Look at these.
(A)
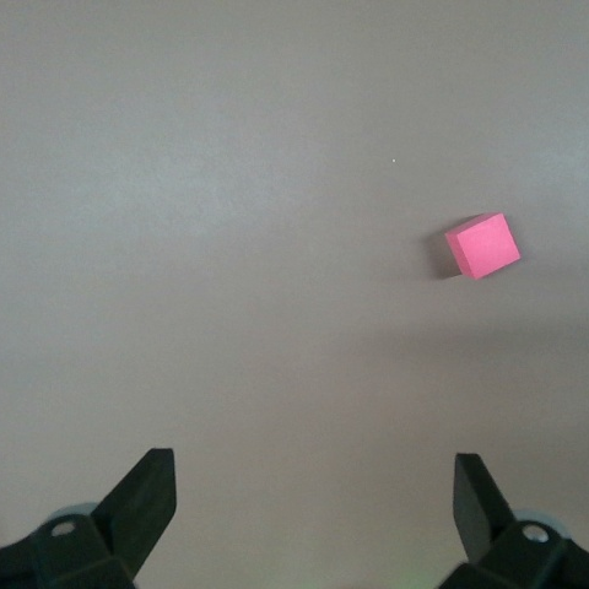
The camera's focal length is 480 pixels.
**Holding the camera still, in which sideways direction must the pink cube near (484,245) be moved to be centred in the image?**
Left.

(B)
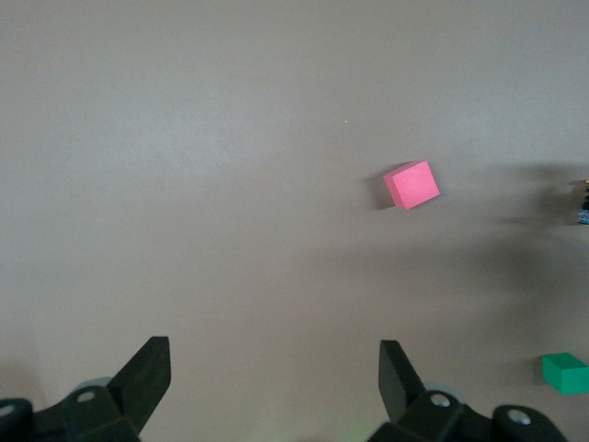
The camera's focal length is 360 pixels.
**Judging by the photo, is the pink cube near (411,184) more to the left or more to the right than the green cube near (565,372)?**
Left.

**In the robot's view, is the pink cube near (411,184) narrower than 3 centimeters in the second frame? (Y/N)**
N.

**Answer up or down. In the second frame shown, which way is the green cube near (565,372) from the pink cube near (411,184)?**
Down.

